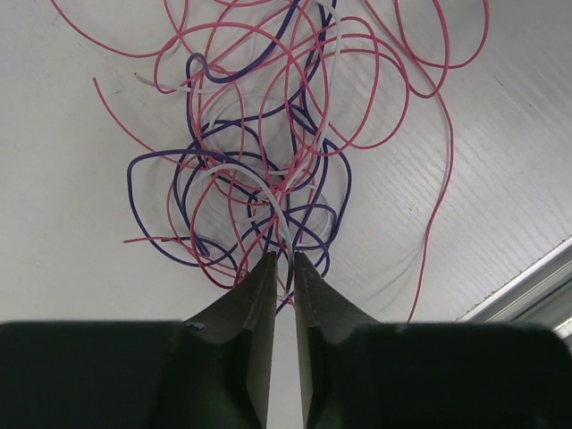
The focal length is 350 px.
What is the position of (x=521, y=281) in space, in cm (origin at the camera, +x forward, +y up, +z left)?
(18.7, -3.0, -13.6)

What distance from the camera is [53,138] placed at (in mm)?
193

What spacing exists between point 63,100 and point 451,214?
0.698 ft

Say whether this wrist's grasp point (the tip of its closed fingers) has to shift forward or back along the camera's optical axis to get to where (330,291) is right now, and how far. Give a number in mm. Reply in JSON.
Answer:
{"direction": "back", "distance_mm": 52}

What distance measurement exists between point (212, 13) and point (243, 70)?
2.8 cm

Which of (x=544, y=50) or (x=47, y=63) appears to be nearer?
(x=544, y=50)

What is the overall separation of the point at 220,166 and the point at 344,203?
67 millimetres

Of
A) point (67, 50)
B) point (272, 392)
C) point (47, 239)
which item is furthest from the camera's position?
point (272, 392)

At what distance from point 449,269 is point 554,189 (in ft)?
0.21

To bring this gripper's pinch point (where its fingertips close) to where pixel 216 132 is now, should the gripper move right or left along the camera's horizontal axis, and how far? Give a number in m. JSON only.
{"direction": "left", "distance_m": 0.029}

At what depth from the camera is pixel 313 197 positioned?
0.602 ft

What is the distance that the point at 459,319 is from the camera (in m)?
0.20

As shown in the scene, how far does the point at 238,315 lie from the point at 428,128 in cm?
13.5

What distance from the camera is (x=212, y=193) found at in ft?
0.63

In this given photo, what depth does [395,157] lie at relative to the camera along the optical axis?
17.1cm

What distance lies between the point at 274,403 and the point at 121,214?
0.16 metres

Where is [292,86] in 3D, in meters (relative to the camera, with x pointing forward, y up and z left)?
(0.165, 0.067, -0.008)

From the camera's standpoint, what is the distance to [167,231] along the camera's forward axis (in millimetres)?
203

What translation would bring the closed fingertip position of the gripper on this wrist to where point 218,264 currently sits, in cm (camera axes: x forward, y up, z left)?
(5.7, -0.6, 3.3)

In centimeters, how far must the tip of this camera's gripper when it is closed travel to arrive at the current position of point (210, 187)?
6.5

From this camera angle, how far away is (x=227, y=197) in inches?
7.49

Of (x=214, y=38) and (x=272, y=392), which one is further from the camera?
(x=272, y=392)

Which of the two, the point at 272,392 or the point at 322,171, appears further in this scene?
the point at 272,392

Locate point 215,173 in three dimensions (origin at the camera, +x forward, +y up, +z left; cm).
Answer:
(18.6, 2.8, 3.2)

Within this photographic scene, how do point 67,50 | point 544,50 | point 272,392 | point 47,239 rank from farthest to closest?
point 272,392
point 47,239
point 67,50
point 544,50

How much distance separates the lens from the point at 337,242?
0.629 ft

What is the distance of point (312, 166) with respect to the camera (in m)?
0.17
